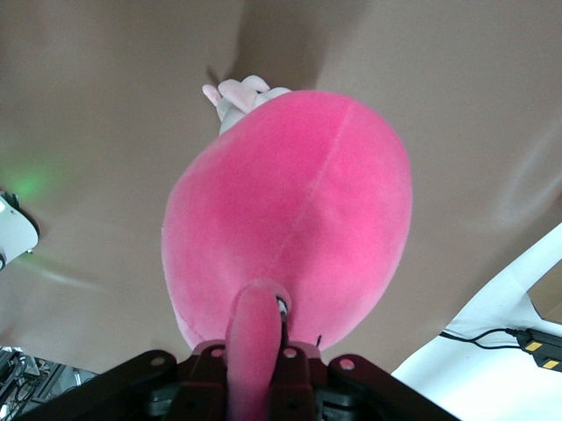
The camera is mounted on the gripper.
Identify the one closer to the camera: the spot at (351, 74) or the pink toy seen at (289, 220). pink toy seen at (289, 220)
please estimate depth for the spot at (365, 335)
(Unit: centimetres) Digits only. 85.0
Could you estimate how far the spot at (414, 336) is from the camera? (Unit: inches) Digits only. 32.5
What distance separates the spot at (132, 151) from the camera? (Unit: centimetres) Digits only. 58.6
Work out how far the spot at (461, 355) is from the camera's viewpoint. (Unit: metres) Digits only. 0.859
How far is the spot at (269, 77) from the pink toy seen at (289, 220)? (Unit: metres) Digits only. 0.384
